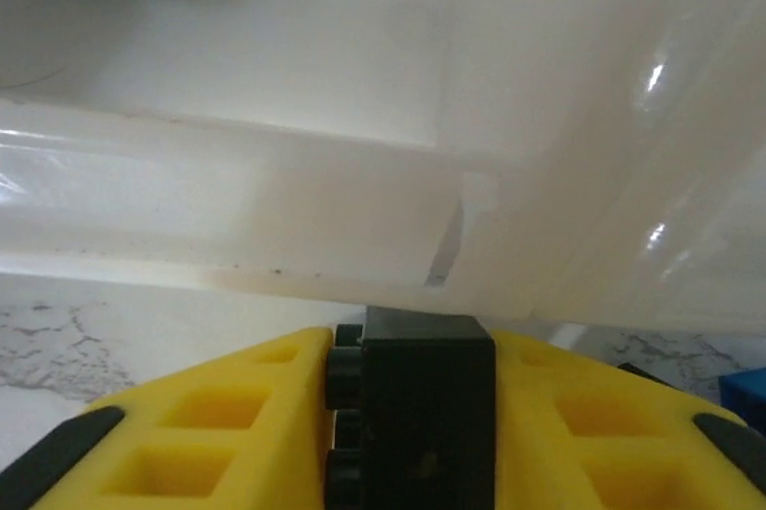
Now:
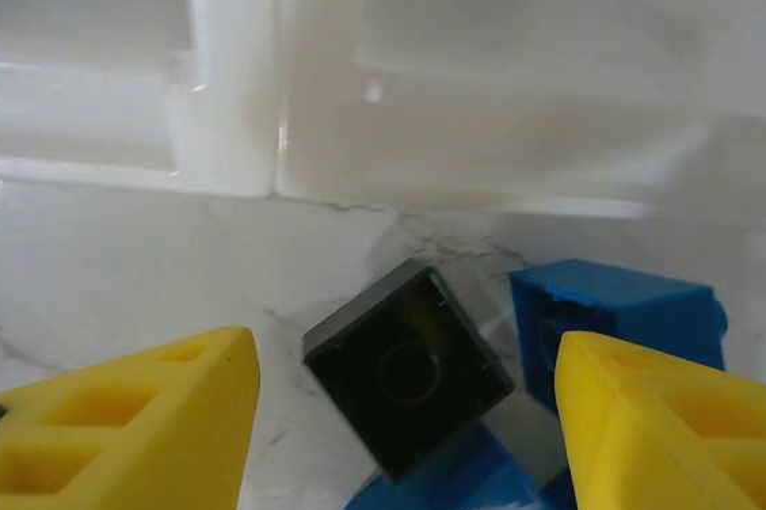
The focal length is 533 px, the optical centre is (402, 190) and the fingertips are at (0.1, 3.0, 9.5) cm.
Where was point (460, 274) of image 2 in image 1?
[666, 377]
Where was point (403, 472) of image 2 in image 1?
out of view
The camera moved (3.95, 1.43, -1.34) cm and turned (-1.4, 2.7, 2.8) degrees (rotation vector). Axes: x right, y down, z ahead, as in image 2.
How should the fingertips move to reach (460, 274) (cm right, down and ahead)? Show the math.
In image 1: (666, 377)
Lens distortion: small
With the camera's turn undone = (666, 377) rotated by (1.4, -2.7, -2.8) degrees = (642, 346)
Disparity in x = 642 - 460 = 182 px
Pixels from centre = 642 - 402 = 240 px
Depth = (focal length × move right - pixels from centre × move ahead) / disparity = (533 × 3.95 - 240 × (-1.34)) / 182 = (2105.35 - (-321.6)) / 182 = 2426.95 / 182 = 13.3 cm
Right of the camera = (x - centre x) × depth / focal length = (460 - 402) × 13.3 / 533 = 1.4 cm
Down from the camera = (y - centre y) × depth / focal length = (274 - 190) × 13.3 / 533 = 2.1 cm
From the fingertips = (right, down, depth) - fingertips = (1.4, 2.1, 13.3) - (0.1, 3.0, 9.5) = (1.3, -0.9, 3.8) cm
Is that point where the fingertips would close? no
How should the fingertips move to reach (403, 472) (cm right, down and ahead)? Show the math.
In image 1: out of view, so can't triangulate
Estimated depth ≈ 10.3 cm
Right of the camera = (x - centre x) × depth / focal length = (403 - 402) × 10.3 / 533 = 0.0 cm
Down from the camera = (y - centre y) × depth / focal length = (472 - 190) × 10.3 / 533 = 5.4 cm
From the fingertips = (right, down, depth) - fingertips = (0.0, 5.4, 10.3) - (0.1, 3.0, 9.5) = (-0.1, 2.4, 0.8) cm
Is that point where the fingertips would close? no
